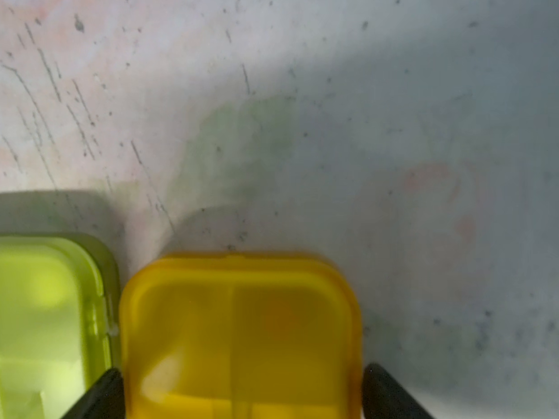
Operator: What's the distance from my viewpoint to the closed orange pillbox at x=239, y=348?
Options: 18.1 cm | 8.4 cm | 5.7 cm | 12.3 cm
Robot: 8.4 cm
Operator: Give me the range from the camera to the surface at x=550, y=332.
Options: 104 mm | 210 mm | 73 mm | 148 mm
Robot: 104 mm
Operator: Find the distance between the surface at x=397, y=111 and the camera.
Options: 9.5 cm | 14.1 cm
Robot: 9.5 cm
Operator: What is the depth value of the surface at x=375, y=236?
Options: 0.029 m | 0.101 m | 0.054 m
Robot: 0.101 m
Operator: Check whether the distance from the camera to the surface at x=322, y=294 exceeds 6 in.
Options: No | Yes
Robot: No
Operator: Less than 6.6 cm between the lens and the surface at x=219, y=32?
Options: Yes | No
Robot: No
